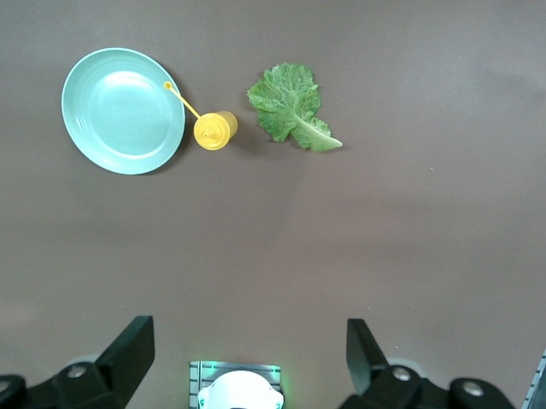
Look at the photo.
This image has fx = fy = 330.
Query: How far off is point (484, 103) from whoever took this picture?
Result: 22.1 in
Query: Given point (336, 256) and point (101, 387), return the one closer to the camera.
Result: Point (101, 387)
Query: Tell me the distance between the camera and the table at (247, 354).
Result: 27.7 in
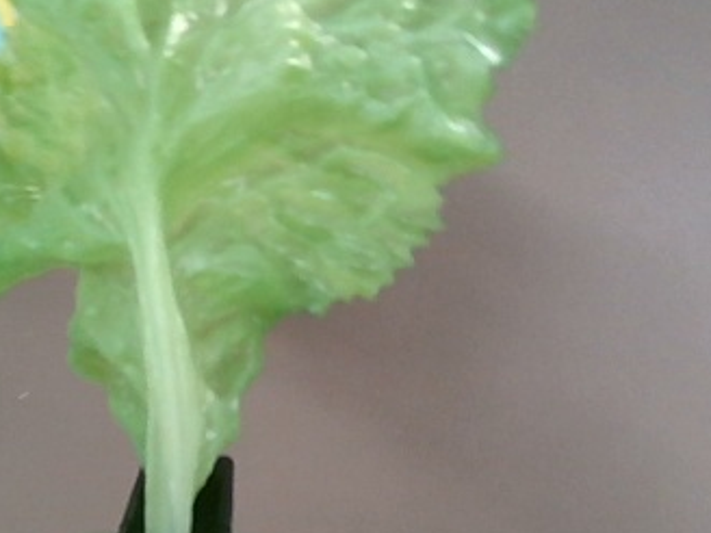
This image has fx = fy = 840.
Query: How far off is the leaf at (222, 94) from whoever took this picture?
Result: 6.0 in
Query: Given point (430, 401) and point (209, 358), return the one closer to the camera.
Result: Point (209, 358)
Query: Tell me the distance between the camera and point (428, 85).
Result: 6.4 in
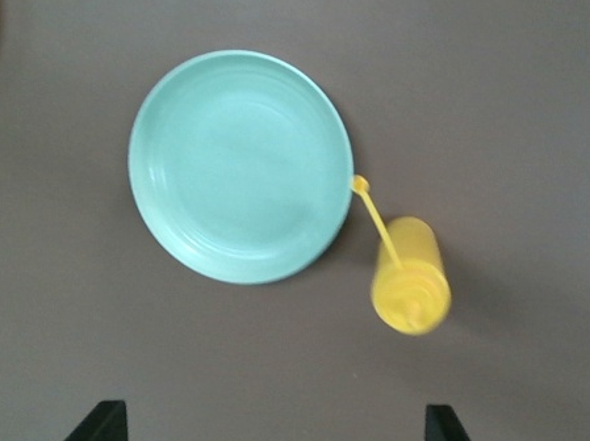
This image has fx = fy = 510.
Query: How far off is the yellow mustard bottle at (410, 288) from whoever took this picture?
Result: 11.9 in
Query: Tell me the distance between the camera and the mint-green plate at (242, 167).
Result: 18.0 in
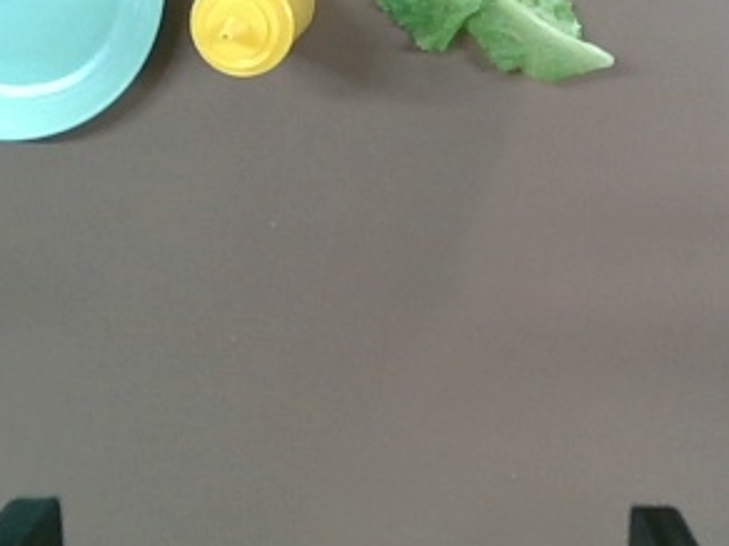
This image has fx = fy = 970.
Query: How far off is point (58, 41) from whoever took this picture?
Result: 22.8 in
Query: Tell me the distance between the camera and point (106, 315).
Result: 25.4 in
